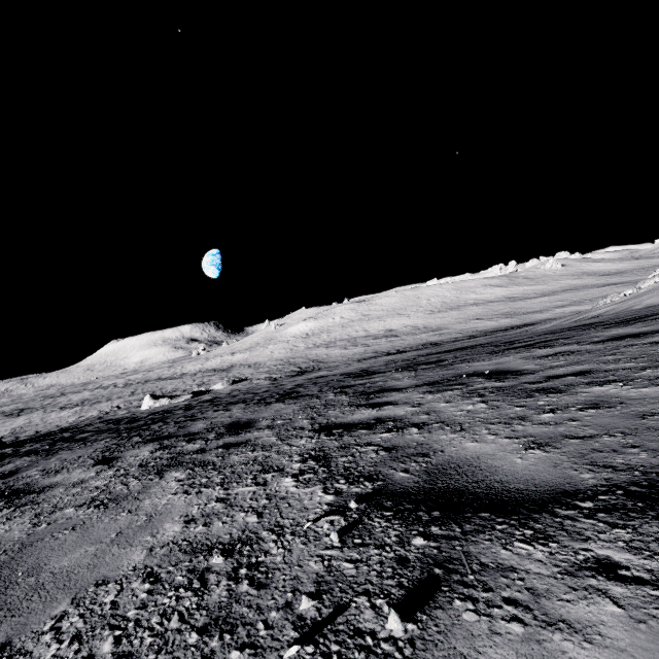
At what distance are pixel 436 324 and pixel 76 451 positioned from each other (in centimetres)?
4763

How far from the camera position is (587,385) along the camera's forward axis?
321 centimetres

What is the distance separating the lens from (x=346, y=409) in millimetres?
4820

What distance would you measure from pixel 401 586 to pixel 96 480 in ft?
13.3

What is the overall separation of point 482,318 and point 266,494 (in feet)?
158

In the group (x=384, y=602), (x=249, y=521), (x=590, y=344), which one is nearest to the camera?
(x=384, y=602)

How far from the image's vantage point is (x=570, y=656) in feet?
2.65

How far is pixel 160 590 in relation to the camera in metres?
1.44

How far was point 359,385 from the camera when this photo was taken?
7449 millimetres

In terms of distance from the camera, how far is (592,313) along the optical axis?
12.3m

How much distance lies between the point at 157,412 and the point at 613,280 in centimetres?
7089

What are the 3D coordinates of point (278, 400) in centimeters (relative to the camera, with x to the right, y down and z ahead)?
(-128, 178, 830)

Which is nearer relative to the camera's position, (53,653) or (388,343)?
(53,653)

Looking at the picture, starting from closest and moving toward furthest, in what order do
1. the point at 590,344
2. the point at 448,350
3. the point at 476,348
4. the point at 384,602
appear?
the point at 384,602
the point at 590,344
the point at 476,348
the point at 448,350

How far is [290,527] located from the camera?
5.70ft

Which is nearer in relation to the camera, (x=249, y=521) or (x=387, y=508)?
(x=387, y=508)

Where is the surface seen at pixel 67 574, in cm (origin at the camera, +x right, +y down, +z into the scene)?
(-141, 131, 177)

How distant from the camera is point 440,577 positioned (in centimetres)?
116

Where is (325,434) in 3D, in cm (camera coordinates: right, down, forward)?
(-4, 114, 361)

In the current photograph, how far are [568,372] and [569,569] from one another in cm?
360

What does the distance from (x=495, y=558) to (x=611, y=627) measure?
36 cm

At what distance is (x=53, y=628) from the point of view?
53.0 inches

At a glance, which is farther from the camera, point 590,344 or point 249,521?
point 590,344
